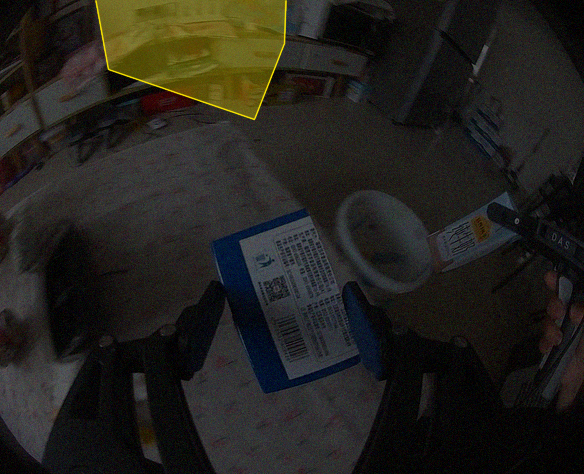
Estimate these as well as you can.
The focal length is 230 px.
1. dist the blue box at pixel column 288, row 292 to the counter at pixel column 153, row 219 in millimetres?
Roughly 226 mm in a straight line.
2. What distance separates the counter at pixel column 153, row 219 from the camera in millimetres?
Roughly 252 mm.
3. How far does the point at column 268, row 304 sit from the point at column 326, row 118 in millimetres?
~1237 mm
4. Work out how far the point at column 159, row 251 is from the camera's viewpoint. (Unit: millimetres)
About 232 mm from the camera.
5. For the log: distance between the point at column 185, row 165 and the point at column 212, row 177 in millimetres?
Straight line: 52 mm.
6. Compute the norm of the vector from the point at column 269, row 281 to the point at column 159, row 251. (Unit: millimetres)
Roughly 186 mm.
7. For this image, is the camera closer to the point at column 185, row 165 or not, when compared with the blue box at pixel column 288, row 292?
No.
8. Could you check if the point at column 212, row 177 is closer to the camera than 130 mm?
No.
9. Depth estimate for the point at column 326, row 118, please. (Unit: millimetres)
I'd estimate 1125 mm.
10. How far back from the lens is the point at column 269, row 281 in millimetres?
Looks like 106 mm.
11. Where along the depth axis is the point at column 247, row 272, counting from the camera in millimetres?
Somewhere near 108 mm.
